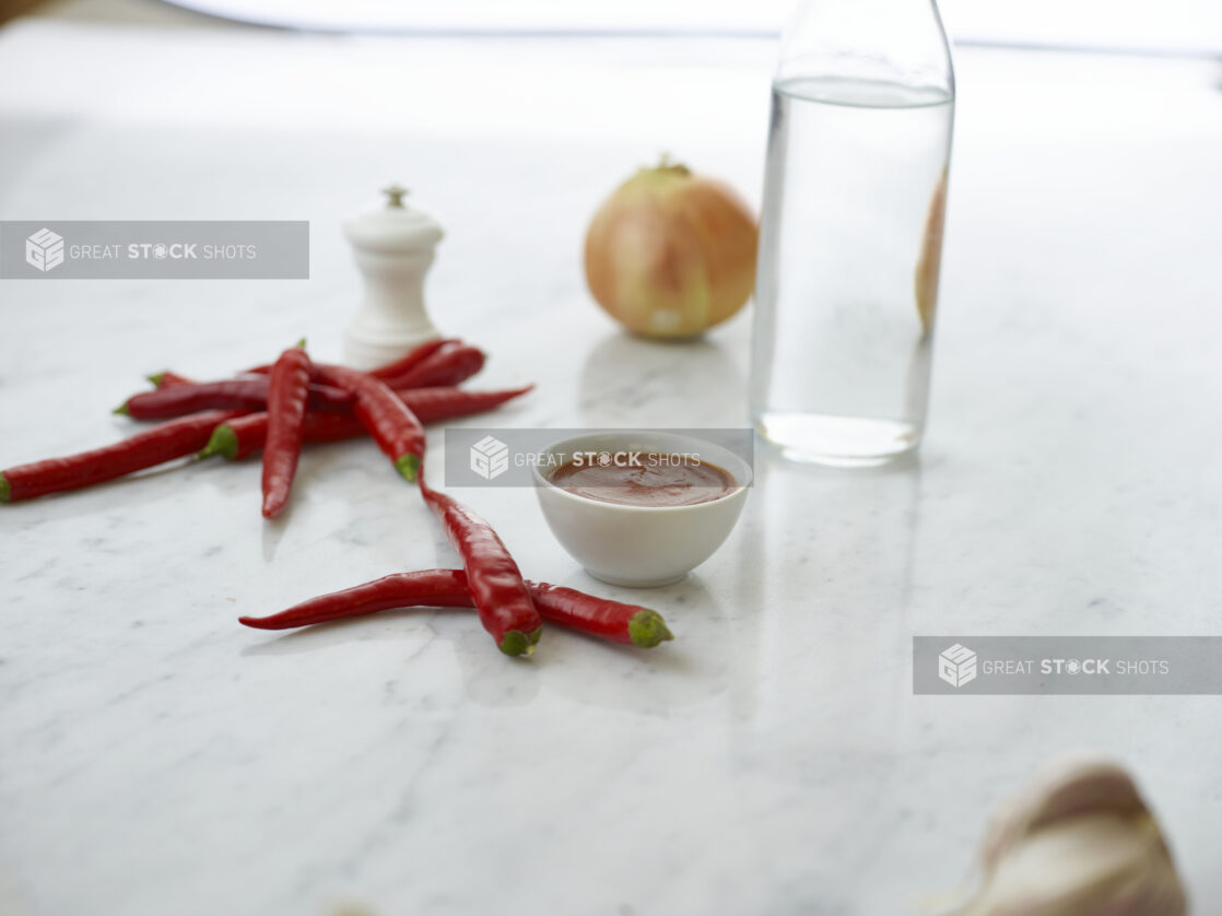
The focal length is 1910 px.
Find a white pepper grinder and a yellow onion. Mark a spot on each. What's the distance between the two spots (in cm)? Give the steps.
White pepper grinder: pixel (390, 280), depth: about 90.4 cm
Yellow onion: pixel (671, 253), depth: about 92.7 cm
Difference across the image: about 13.5 cm
Depth difference = 92.7 - 90.4 = 2.3 cm
Straight-line distance = sqrt(difference across the image^2 + depth difference^2) = sqrt(13.5^2 + 2.3^2) = 13.7 cm
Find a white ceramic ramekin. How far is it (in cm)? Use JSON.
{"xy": [639, 526], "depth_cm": 69.8}
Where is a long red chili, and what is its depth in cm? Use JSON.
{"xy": [458, 595], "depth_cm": 70.3}
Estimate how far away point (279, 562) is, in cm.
73.7
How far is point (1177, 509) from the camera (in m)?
0.798
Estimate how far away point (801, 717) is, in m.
0.656
